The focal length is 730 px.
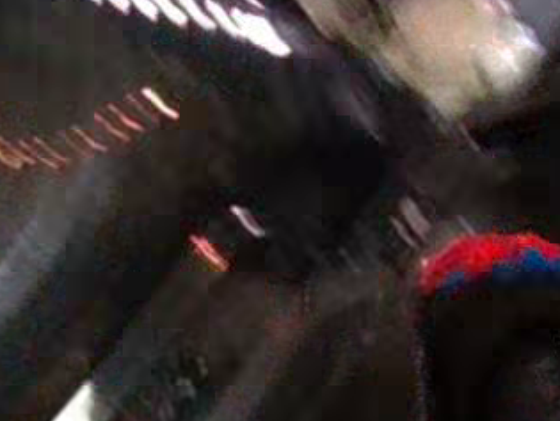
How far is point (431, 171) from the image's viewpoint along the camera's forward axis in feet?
1.359

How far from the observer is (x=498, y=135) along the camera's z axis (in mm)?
411

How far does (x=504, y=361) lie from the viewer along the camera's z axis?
0.067m

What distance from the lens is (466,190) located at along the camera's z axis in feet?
1.341

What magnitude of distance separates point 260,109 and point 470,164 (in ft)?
0.414

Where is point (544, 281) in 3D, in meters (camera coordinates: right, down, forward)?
(0.027, 0.007, 0.070)

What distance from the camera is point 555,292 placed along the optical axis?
0.070m

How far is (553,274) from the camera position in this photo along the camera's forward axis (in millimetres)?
70

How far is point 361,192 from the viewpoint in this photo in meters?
0.420

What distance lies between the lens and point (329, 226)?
0.422 metres

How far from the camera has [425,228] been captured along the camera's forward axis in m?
0.410

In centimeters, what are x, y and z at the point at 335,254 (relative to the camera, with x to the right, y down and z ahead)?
(3.2, 2.6, 42.1)

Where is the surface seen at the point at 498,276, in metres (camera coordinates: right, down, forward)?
(0.022, 0.007, 0.072)
